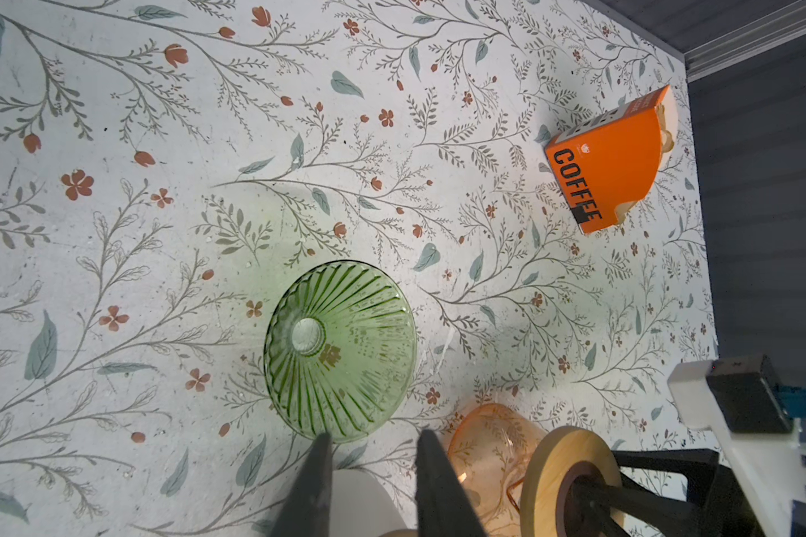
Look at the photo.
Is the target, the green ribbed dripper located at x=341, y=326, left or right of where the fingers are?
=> Left.
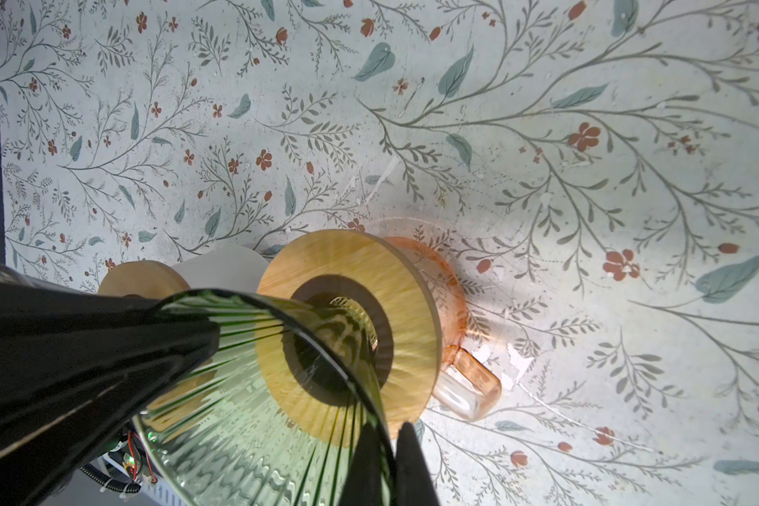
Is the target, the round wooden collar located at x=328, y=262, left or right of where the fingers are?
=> Left.
